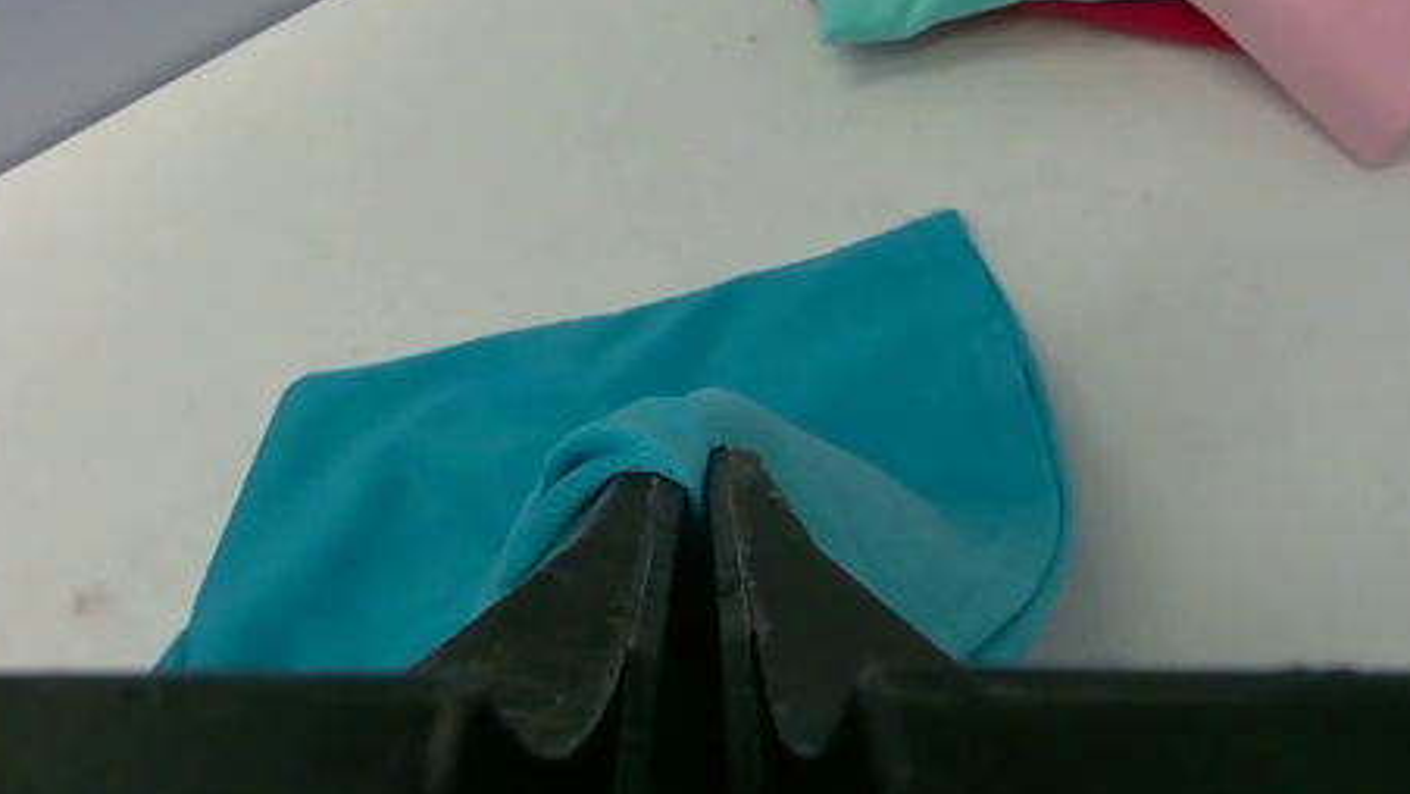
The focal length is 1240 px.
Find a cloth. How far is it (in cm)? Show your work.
Pixel: (411, 489)
Edges: (260, 447), (1051, 434)
Apparent size = √((1051 − 260)² + (447 − 434)²) = 791 px
True size ≈ 30.6 cm
Distance from the camera = focal length × true size / apparent size = 1240 × 30.6 / 791 = 48.0 cm
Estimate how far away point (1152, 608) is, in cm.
39.9
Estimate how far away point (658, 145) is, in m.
0.541
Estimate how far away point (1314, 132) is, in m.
0.477
